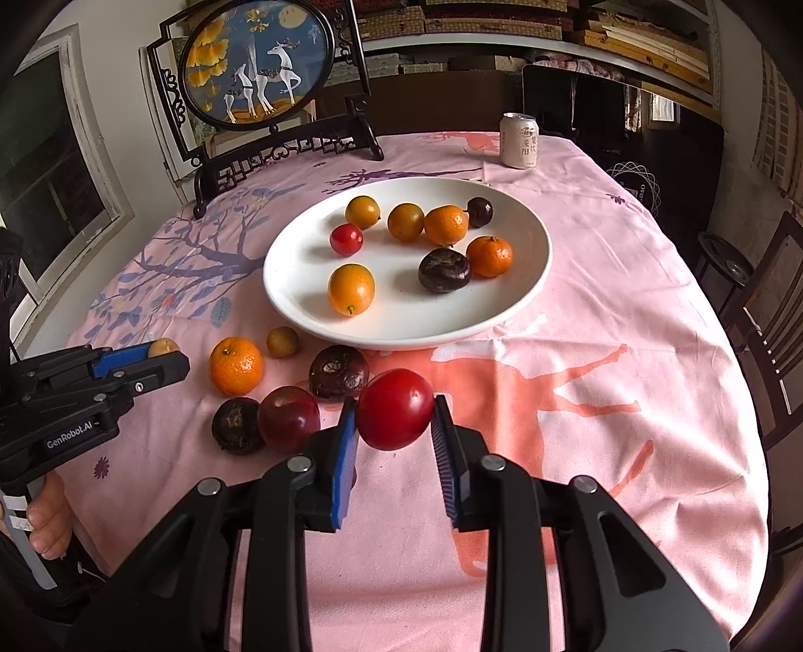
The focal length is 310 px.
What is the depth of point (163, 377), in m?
0.135
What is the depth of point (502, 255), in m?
0.229
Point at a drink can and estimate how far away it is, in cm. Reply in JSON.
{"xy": [517, 128], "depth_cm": 38.0}
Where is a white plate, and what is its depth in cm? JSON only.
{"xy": [405, 315], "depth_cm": 23.3}
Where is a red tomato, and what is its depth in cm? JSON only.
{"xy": [394, 408], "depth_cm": 10.5}
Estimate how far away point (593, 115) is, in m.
1.747
